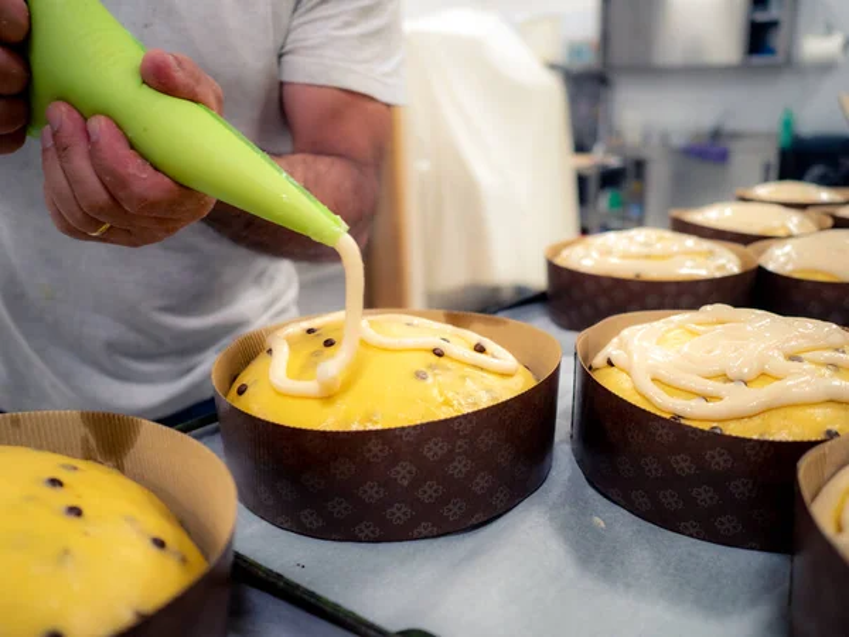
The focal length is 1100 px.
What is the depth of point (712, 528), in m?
0.64
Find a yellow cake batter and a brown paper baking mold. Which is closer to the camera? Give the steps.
Yellow cake batter: at (378, 380), depth ≈ 68.2 cm
Brown paper baking mold: at (396, 457), depth ≈ 61.9 cm
Compare the depths: 61.9 < 68.2
Closer to the camera: brown paper baking mold
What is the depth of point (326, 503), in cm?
63.4
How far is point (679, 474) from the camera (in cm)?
64.0
